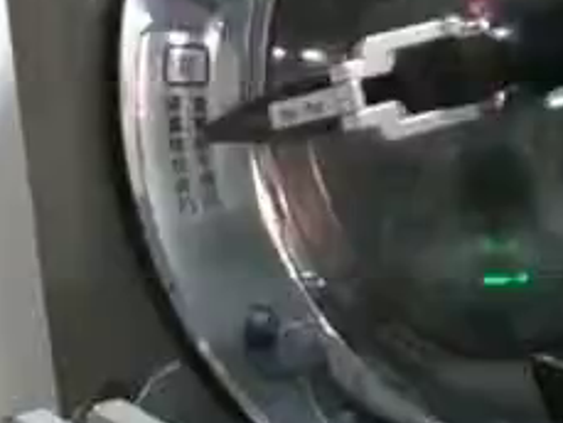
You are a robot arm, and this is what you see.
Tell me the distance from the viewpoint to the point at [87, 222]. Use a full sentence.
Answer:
The point at [87, 222] appears at a camera distance of 485 mm.
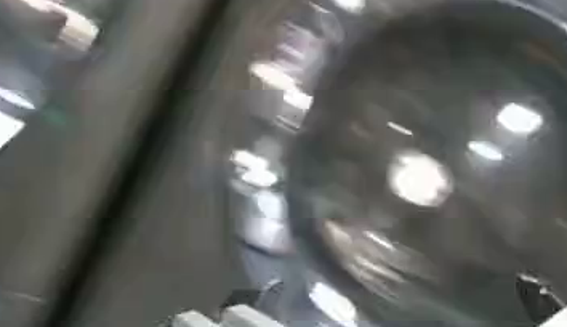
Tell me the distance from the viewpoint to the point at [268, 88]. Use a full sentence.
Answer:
The point at [268, 88] appears at a camera distance of 733 mm.
